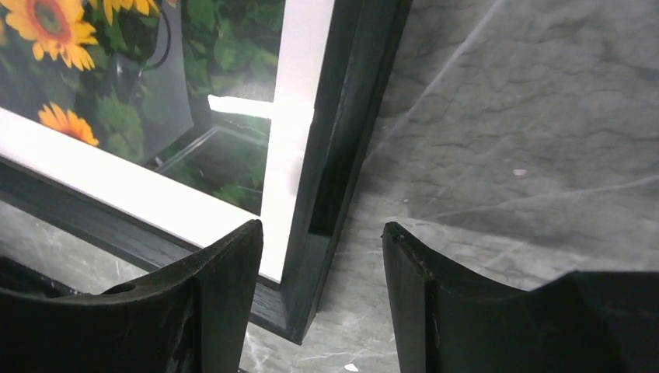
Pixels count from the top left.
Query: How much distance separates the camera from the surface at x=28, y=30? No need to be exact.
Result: ~171 mm
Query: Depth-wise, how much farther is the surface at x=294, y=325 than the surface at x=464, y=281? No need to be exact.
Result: ~119 mm
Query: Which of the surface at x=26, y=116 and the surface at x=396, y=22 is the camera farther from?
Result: the surface at x=26, y=116
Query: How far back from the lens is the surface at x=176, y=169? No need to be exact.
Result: ~189 mm
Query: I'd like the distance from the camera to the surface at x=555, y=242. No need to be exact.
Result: ~141 mm
